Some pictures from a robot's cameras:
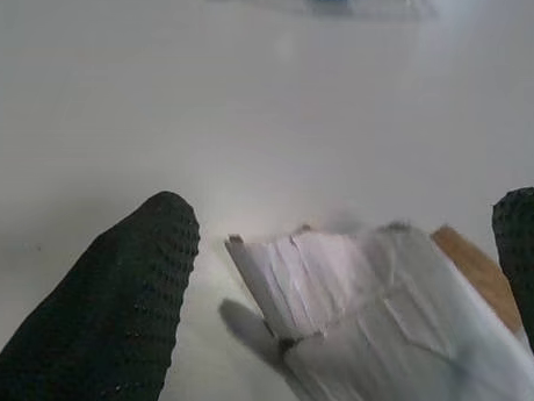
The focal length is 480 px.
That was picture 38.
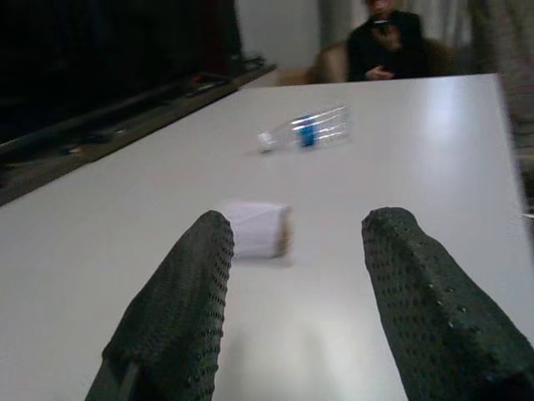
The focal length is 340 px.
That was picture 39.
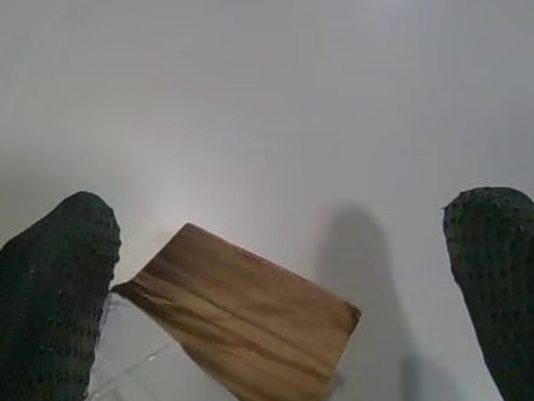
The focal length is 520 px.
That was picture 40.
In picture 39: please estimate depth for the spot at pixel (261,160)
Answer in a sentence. From the lens, the spot at pixel (261,160) is about 540mm away.
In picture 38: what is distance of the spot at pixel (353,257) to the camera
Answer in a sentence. The camera's distance to the spot at pixel (353,257) comes out to 164mm.
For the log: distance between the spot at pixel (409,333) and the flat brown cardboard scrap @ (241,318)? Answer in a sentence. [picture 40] From the spot at pixel (409,333) to the flat brown cardboard scrap @ (241,318) it is 39mm.
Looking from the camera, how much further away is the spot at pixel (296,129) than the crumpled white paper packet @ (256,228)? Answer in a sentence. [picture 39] The depth gap between the crumpled white paper packet @ (256,228) and the farther spot at pixel (296,129) is 232mm.
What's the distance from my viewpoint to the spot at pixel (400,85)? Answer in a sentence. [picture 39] The spot at pixel (400,85) appears at a camera distance of 840mm.
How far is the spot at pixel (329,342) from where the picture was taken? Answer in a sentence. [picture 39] The camera's distance to the spot at pixel (329,342) comes out to 236mm.
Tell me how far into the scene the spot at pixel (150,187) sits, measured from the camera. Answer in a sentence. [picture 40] Relative to the camera, the spot at pixel (150,187) sits at a depth of 130mm.
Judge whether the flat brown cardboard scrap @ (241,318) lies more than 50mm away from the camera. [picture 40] Yes
